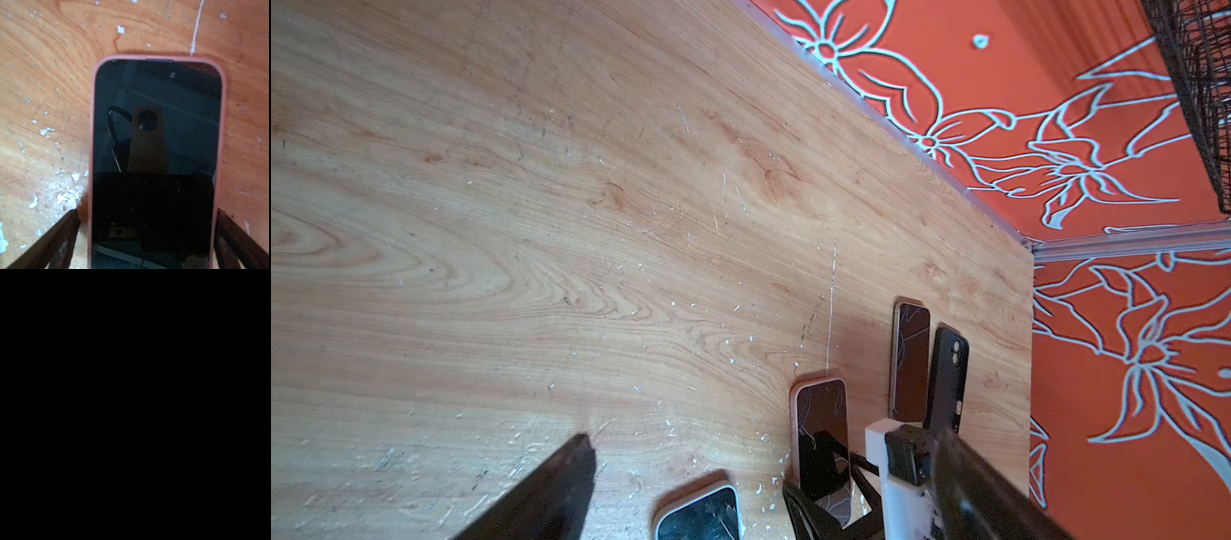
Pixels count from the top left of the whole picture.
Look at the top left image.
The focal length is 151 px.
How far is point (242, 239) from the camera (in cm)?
6.8
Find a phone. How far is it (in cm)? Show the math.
Position in the image: (155, 116)
Opposite edges: (89, 161), (219, 165)
Apparent span = √((219 - 89)² + (165 - 161)²) = 130 px
Real span ≈ 7.6 cm
Depth = focal length · real span / apparent span = 151 · 7.6 / 130 = 8.8 cm
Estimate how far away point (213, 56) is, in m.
0.093
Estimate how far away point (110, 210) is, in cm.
8.9
